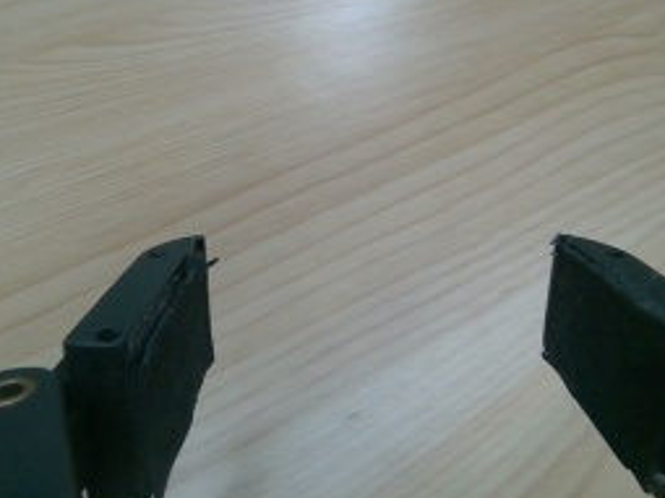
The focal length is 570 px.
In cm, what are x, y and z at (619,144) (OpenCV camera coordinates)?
(10.7, -3.9, 21.2)

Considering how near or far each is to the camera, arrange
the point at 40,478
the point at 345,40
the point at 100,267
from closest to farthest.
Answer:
the point at 40,478 < the point at 100,267 < the point at 345,40

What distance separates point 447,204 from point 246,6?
13.2 cm

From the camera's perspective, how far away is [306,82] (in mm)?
223

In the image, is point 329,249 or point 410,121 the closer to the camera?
point 329,249

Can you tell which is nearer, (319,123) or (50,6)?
(319,123)

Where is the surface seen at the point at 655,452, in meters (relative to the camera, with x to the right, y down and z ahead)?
(0.043, 0.027, 0.075)

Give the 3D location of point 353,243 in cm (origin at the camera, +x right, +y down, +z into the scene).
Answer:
(0.7, -0.2, 18.2)

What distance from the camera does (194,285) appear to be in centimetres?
9.2

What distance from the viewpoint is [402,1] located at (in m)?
0.256

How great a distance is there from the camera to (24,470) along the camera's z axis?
55mm

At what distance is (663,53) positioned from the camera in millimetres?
243

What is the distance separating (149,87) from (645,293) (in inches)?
7.55

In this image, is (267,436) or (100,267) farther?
(100,267)

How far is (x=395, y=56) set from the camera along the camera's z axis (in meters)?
0.234

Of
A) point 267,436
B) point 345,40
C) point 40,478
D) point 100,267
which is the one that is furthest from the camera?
point 345,40

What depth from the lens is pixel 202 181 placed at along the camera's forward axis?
19.4 cm

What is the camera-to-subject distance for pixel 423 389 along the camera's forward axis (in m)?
0.157

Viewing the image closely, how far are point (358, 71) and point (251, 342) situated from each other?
123 mm

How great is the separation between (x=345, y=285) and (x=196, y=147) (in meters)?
0.076

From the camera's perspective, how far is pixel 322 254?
0.590 feet

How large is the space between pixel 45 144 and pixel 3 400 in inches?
6.15
